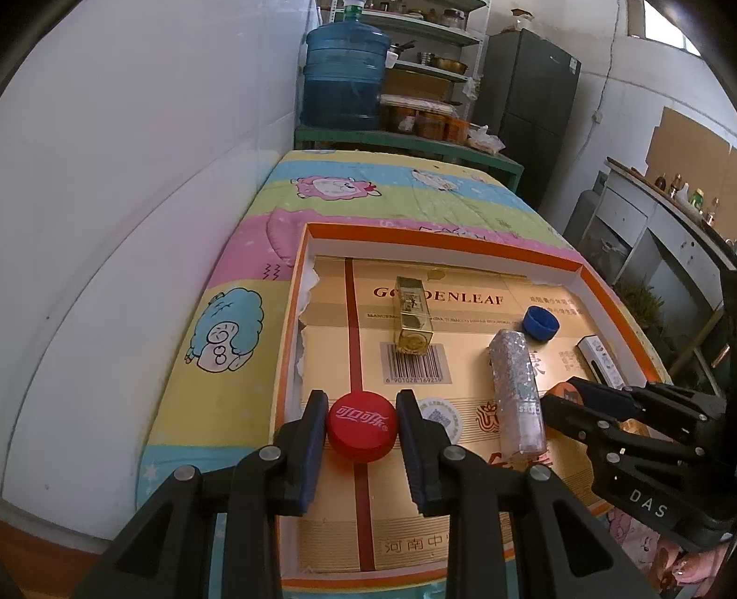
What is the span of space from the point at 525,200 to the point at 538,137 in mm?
532

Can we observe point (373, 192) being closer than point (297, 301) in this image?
No

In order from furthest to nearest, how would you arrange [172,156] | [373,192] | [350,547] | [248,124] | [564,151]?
[564,151] > [373,192] > [248,124] > [172,156] > [350,547]

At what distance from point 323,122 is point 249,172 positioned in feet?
1.961

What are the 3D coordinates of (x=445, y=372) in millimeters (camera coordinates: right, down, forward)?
(45, 42, 160)

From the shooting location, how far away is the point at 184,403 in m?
0.126

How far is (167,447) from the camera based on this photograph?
0.106m

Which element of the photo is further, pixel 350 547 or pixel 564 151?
pixel 564 151

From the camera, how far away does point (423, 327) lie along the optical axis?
0.508 ft

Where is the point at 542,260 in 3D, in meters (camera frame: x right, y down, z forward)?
(0.179, -0.043, 0.255)

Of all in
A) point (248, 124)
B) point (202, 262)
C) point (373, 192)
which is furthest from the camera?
point (373, 192)

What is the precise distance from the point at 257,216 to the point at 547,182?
7.593 feet

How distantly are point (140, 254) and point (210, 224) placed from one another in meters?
0.110

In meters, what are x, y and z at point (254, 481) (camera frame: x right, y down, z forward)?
(-0.029, 0.046, 0.058)

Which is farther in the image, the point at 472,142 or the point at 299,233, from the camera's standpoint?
the point at 472,142

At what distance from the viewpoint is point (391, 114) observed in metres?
0.826

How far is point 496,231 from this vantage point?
0.352 metres

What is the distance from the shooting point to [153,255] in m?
0.137

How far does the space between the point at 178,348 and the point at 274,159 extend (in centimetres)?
43.9

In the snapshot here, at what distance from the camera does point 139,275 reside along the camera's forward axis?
0.403 feet

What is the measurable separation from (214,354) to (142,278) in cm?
6.5

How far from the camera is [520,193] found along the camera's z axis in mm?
1875

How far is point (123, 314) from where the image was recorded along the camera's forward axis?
0.107m
